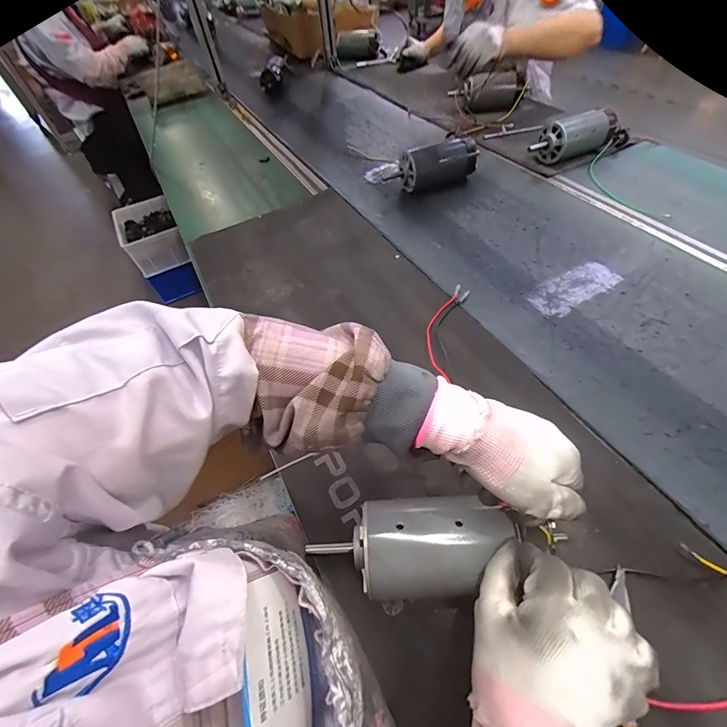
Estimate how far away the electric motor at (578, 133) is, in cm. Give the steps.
Opposite edges: (527, 149), (618, 122)
Real span ≈ 21.5 cm
Span in pixels = √((618 - 527)² + (149 - 122)²) = 95 px
Focal length ≈ 350 px
Distance = focal length · real span / span in pixels = 350 · 21.5 / 95 = 79.2 cm
